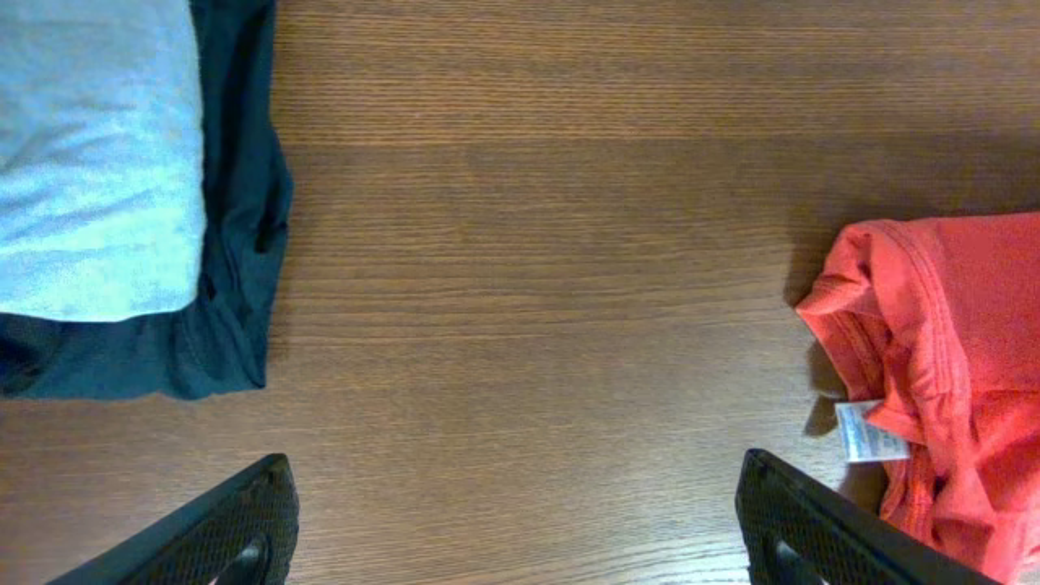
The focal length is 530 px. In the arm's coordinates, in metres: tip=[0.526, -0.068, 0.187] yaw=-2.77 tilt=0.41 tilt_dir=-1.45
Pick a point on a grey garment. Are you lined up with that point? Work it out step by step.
Grey garment: at (103, 213)
Spot straight below the gripper: (480, 335)
Gap right in the image ≈ -0.139 m
Gap up in the image ≈ 0.055 m
Image right, in the arm's axes = (cos(yaw), sin(yaw)) = (cos(-2.77), sin(-2.77)) = (-0.932, -0.363)
Image up, in the arm's axes = (-sin(yaw), cos(yaw)) = (0.363, -0.932)
Move = gap right × image right + gap up × image up = -0.139 × (-0.932, -0.363) + 0.055 × (0.363, -0.932) = (0.150, -0.001) m
Target = tip + move = (0.526, -0.068) + (0.150, -0.001) = (0.676, -0.069) m
Length of the move = √(0.150² + (-0.001)²) = 0.150 m
Lined up (within 0.02 m)? 0.150 ≥ 0.02, so no
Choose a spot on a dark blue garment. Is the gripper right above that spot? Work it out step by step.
Dark blue garment: at (189, 355)
Spot straight below the gripper: (480, 335)
Gap right in the image ≈ -0.136 m
Gap up in the image ≈ -0.006 m
Image right, in the arm's axes = (cos(yaw), sin(yaw)) = (cos(-2.77), sin(-2.77)) = (-0.932, -0.363)
Image up, in the arm's axes = (-sin(yaw), cos(yaw)) = (0.363, -0.932)
Move = gap right × image right + gap up × image up = -0.136 × (-0.932, -0.363) + (-0.006) × (0.363, -0.932) = (0.125, 0.055) m
Target = tip + move = (0.526, -0.068) + (0.125, 0.055) = (0.651, -0.013) m
Length of the move = √(0.125² + 0.055²) = 0.137 m
Lined up (within 0.02 m)? 0.137 ≥ 0.02, so no
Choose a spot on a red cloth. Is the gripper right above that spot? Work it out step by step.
Red cloth: at (918, 311)
Spot straight below the gripper: (480, 335)
Gap right in the image ≈ 0.223 m
Gap up in the image ≈ 0.017 m
Image right, in the arm's axes = (cos(yaw), sin(yaw)) = (cos(-2.77), sin(-2.77)) = (-0.932, -0.363)
Image up, in the arm's axes = (-sin(yaw), cos(yaw)) = (0.363, -0.932)
Move = gap right × image right + gap up × image up = 0.223 × (-0.932, -0.363) + 0.017 × (0.363, -0.932) = (-0.202, -0.097) m
Target = tip + move = (0.526, -0.068) + (-0.202, -0.097) = (0.324, -0.165) m
Length of the move = √((-0.202)² + (-0.097)²) = 0.224 m
Lined up (within 0.02 m)? 0.224 ≥ 0.02, so no
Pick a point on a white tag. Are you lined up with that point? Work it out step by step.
White tag: at (871, 444)
Spot straight below the gripper: (480, 335)
Gap right in the image ≈ 0.228 m
Gap up in the image ≈ -0.063 m
Image right, in the arm's axes = (cos(yaw), sin(yaw)) = (cos(-2.77), sin(-2.77)) = (-0.932, -0.363)
Image up, in the arm's axes = (-sin(yaw), cos(yaw)) = (0.363, -0.932)
Move = gap right × image right + gap up × image up = 0.228 × (-0.932, -0.363) + (-0.063) × (0.363, -0.932) = (-0.235, -0.024) m
Target = tip + move = (0.526, -0.068) + (-0.235, -0.024) = (0.291, -0.092) m
Length of the move = √((-0.235)² + (-0.024)²) = 0.236 m
Lined up (within 0.02 m)? 0.236 ≥ 0.02, so no
